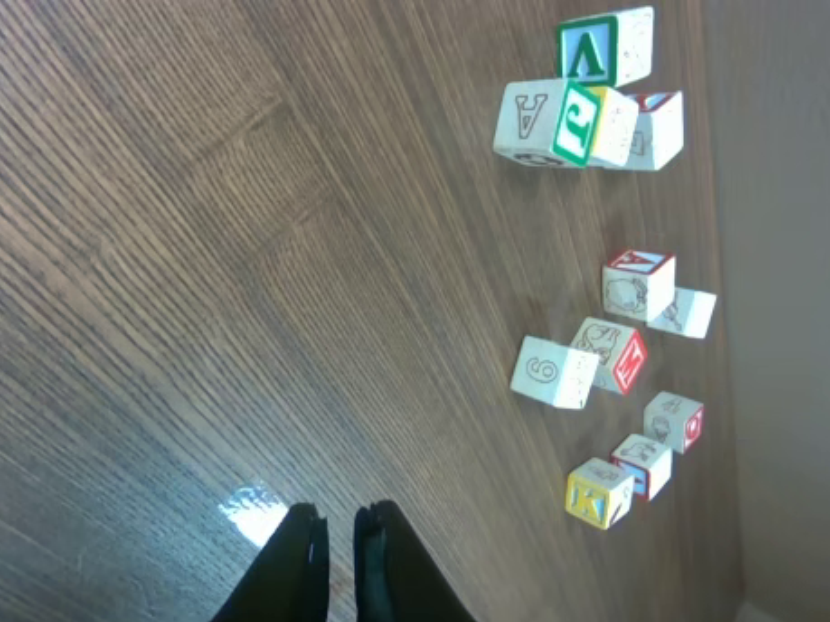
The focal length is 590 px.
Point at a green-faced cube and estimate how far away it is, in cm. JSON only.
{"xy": [606, 42], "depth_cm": 25.3}
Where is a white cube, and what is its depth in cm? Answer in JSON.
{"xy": [554, 371], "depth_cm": 29.3}
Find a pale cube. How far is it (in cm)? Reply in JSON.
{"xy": [597, 499], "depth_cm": 37.0}
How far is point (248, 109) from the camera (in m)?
0.183
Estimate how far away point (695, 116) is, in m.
0.375
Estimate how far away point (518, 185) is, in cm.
27.7
